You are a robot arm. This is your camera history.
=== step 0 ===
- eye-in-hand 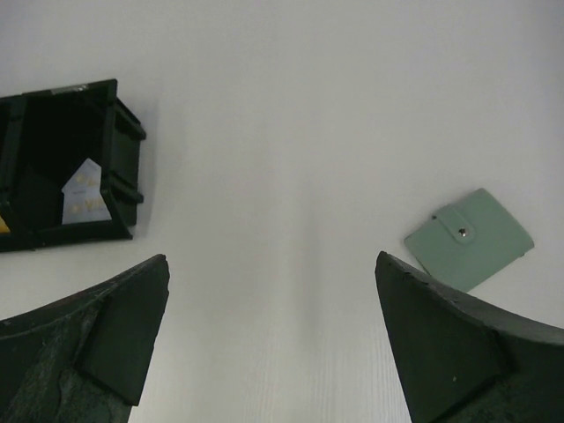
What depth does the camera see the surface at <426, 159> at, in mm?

400

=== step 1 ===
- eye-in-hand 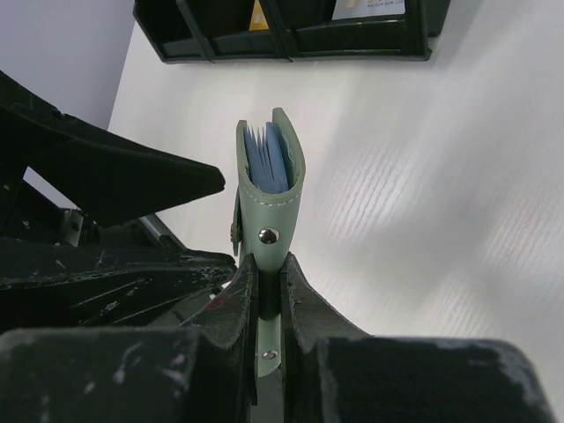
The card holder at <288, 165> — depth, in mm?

127

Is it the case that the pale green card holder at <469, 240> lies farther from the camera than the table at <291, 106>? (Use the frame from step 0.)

no

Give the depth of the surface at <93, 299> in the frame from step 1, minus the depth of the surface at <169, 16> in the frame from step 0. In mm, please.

-391

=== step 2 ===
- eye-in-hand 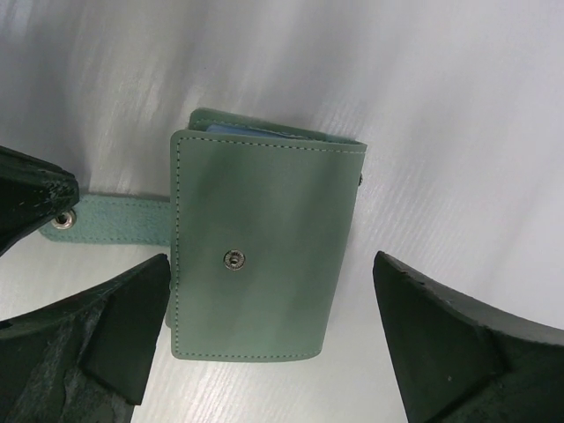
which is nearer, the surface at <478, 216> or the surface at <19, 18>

surface at <19, 18>

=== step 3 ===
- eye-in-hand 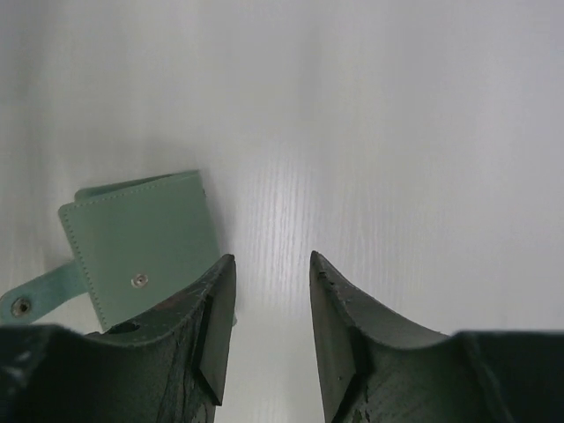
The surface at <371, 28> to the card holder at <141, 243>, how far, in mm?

211

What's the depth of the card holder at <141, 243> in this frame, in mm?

198

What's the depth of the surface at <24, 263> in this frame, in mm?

207

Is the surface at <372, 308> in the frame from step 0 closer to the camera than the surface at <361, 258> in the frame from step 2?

no

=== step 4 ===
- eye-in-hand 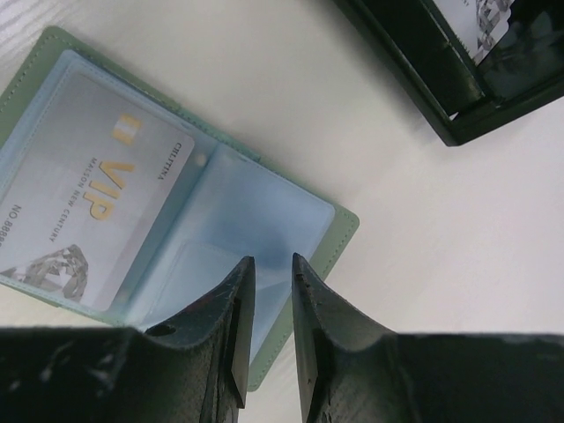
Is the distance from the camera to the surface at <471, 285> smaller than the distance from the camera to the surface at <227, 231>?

no

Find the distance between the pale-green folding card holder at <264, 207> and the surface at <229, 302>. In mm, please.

76

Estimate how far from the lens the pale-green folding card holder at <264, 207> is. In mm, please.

162

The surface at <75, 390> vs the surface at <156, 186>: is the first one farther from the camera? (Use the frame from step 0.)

no

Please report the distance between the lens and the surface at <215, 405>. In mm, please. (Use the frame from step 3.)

99

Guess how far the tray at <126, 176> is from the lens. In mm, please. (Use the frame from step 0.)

391

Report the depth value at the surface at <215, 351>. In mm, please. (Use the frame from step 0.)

364

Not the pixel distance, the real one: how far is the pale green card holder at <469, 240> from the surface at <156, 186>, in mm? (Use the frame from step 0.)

367

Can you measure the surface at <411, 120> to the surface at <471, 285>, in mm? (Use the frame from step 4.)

115

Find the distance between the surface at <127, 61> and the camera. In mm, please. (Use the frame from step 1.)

620

